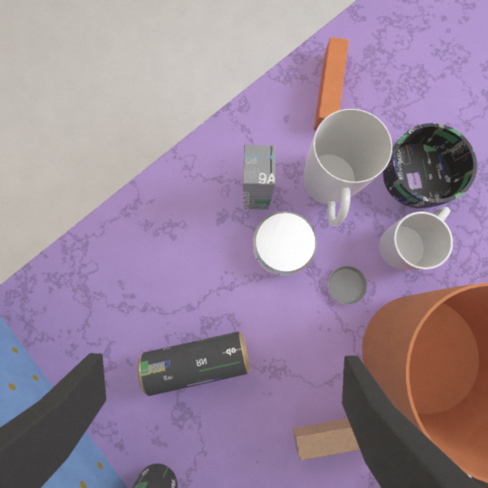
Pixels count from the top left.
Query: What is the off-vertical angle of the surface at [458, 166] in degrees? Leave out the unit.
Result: 6
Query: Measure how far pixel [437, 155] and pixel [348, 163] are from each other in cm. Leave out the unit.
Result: 13.1
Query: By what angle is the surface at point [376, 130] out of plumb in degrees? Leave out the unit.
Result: 0
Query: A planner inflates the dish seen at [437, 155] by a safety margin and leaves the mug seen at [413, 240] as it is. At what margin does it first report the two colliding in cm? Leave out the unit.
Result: 0.5
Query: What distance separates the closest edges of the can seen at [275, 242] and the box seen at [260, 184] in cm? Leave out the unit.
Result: 1.3
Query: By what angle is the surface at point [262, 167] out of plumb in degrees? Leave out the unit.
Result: 90
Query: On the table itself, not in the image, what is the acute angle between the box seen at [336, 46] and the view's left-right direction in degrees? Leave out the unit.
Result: 81
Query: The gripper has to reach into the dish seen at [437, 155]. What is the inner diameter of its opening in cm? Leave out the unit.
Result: 10.0
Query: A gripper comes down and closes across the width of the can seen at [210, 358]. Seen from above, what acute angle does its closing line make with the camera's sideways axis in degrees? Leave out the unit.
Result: 80
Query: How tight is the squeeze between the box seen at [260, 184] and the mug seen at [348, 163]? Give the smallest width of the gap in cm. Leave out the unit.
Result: 4.3
